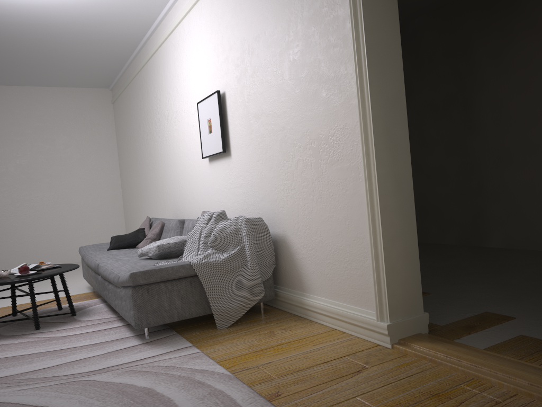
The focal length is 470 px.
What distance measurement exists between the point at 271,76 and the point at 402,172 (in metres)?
1.39

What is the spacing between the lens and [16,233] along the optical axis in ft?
26.8

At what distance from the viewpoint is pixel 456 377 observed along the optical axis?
2187 millimetres

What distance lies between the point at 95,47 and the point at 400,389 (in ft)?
20.8

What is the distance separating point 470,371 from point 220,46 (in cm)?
342

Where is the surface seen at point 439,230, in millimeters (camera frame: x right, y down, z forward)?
(2124, 372, 6647)

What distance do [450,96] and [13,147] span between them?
7236 mm

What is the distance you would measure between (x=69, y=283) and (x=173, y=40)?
134 inches

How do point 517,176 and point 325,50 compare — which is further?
point 517,176

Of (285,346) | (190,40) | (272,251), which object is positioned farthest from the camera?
(190,40)

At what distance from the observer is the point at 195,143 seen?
5178mm

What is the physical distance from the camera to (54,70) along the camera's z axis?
24.6 feet

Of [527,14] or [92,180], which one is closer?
[527,14]

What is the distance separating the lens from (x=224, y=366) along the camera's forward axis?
8.54 feet

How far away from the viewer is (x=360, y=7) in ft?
8.56

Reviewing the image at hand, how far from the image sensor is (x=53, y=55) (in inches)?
268

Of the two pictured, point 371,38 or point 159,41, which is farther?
point 159,41

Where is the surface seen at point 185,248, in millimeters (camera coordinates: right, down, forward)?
(-844, 362, 3797)

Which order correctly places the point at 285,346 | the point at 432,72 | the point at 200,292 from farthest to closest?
the point at 432,72, the point at 200,292, the point at 285,346

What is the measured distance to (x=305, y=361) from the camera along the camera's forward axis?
2.56m

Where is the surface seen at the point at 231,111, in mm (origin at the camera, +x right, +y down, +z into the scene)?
(-528, -842, 4248)

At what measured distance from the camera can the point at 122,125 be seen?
331 inches

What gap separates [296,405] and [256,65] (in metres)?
2.62
